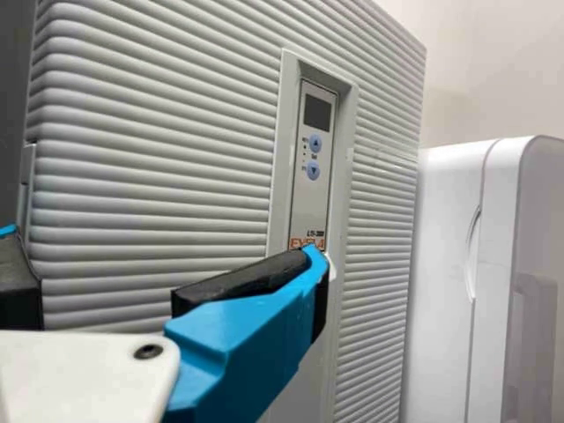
<question>How much distance separates the camera from the control panel at 311,168? Answer in cm. Format: JSON</question>
<answer>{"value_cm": 26.5}</answer>
<question>Given point 40,185 and the incubator door at 159,159, return the one closer to the camera. Format: JSON</question>
<answer>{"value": "point 40,185"}</answer>
<question>Tell me how far into the scene point 25,130 sits, measured from the camera. Answer in cm. Format: JSON</question>
<answer>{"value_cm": 17.1}</answer>
<question>is point 168,148 closer than 9.2 cm to the camera
Format: JSON</question>
<answer>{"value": false}</answer>
<question>I need the actual distance from the incubator door at 159,159 to the control panel at 311,168, not the on-screen one. Answer in cm. Format: JSON</question>
<answer>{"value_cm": 10.8}</answer>
<question>Give the 3D distance separating point 25,130 and point 168,148. Answer in cm. Format: JSON</question>
<answer>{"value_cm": 5.9}</answer>
<question>How far is point 523,324 from me, looking through this camera? Answer in cm. Format: JSON</question>
<answer>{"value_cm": 30.8}</answer>
